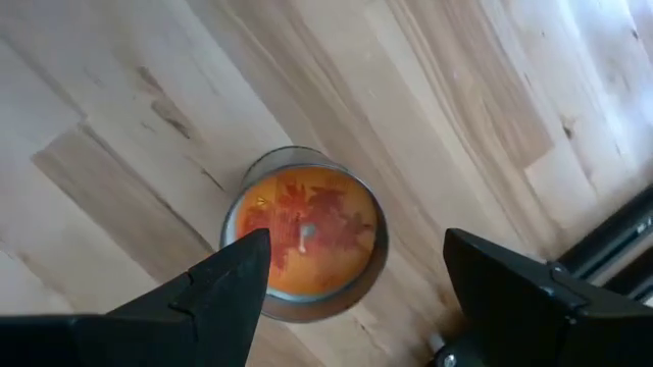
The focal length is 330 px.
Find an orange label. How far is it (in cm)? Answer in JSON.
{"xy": [309, 203], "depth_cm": 15.9}
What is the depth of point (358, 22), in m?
0.220
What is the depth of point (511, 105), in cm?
25.2
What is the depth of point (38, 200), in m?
0.204
